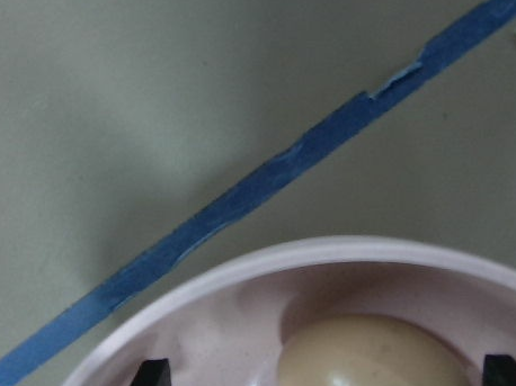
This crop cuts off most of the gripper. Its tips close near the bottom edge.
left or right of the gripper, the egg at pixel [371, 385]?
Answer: right
